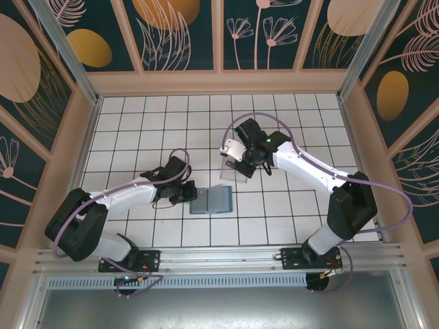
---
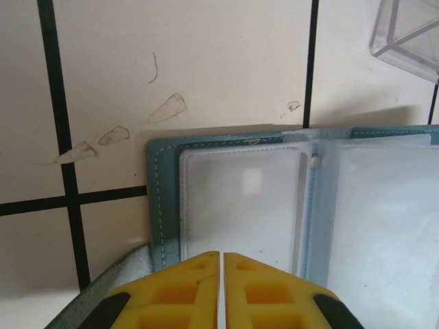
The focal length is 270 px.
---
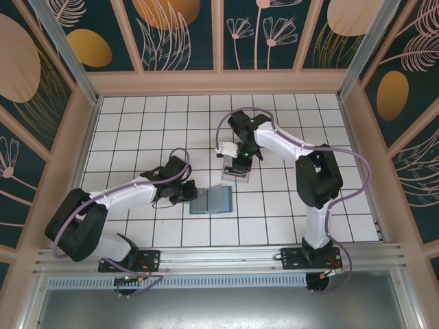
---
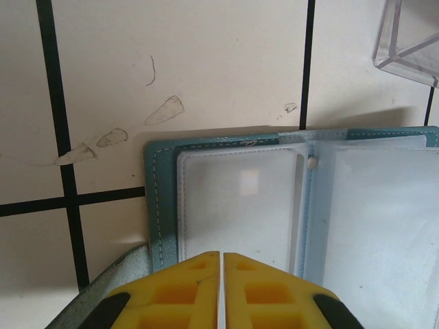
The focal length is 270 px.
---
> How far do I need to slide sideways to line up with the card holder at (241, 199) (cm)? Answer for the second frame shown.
0.8cm right, more or less.
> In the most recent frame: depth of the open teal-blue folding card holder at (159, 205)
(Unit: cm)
It's 10.3cm away.
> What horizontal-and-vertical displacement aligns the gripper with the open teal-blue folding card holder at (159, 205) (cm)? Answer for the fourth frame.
Translate 2.4cm left and 1.3cm up.
